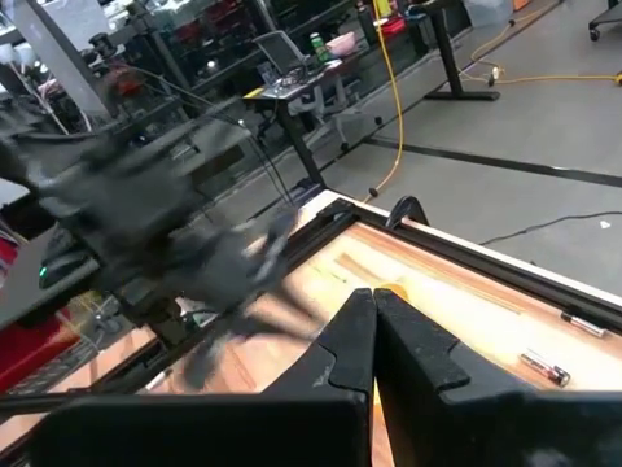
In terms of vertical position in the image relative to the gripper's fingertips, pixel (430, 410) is further down.
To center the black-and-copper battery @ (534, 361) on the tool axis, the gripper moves 7 in right and 8 in down.
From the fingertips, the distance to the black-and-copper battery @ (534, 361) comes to 15 in.
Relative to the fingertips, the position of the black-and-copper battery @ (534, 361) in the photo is lower.
